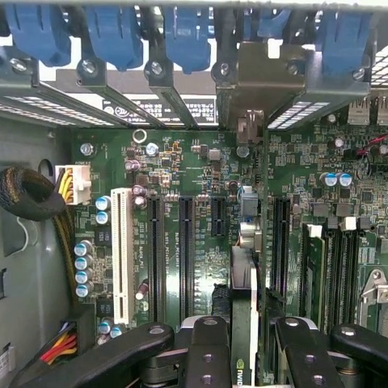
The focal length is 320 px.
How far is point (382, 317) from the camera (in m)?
0.218
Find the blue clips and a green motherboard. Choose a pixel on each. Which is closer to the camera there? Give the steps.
Blue clips: at (190, 37), depth: about 8.3 cm
Green motherboard: at (205, 243), depth: about 21.2 cm
Comparison: 8.3 < 21.2
Answer: blue clips
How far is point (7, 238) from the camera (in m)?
0.156
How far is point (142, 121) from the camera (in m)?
0.183
